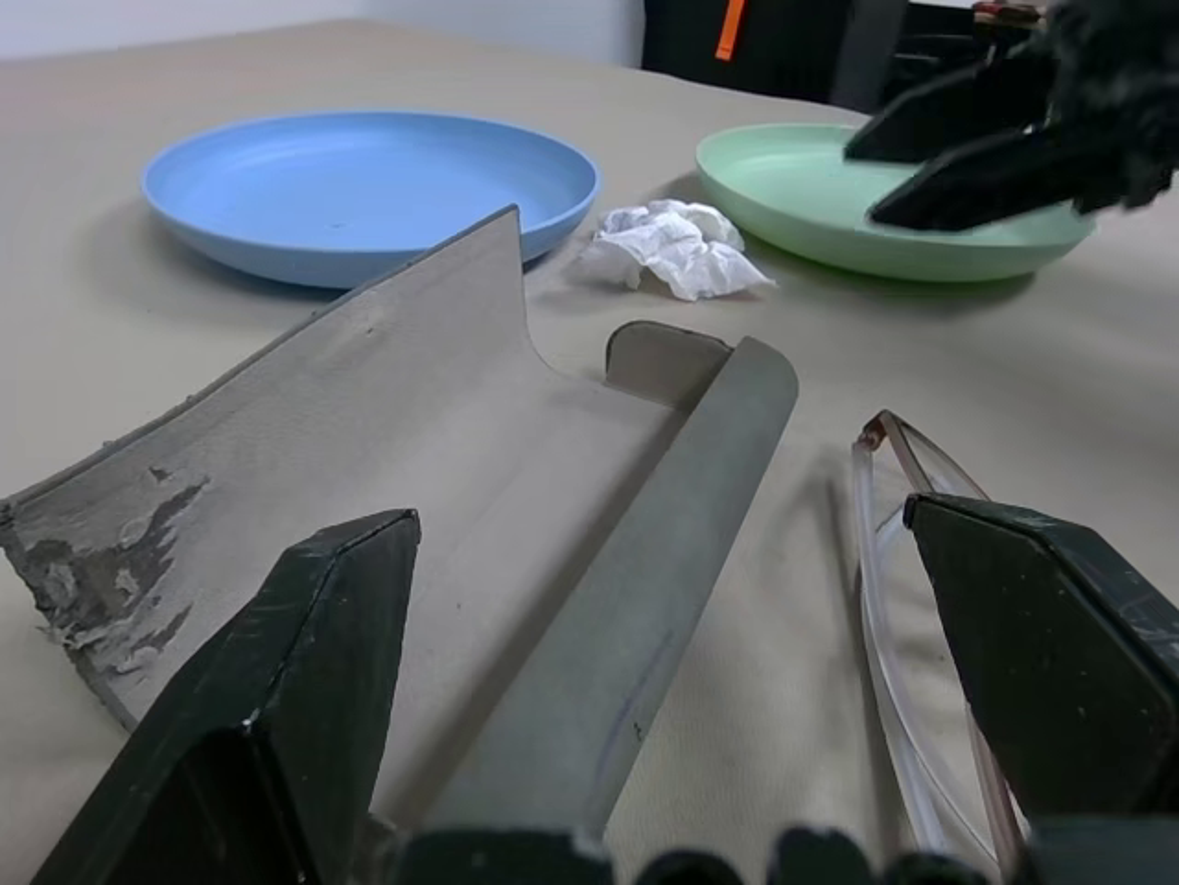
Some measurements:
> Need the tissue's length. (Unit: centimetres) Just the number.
6.6
